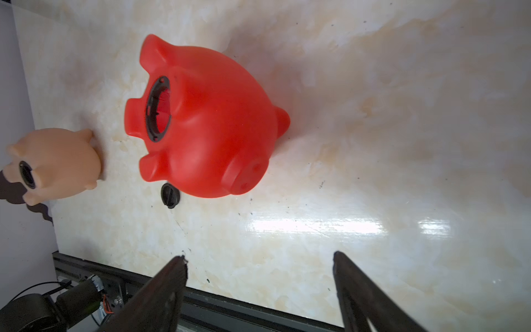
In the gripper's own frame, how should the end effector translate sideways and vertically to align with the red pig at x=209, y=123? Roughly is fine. 1 in left / 2 in up
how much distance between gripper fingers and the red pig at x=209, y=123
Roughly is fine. ~3 in
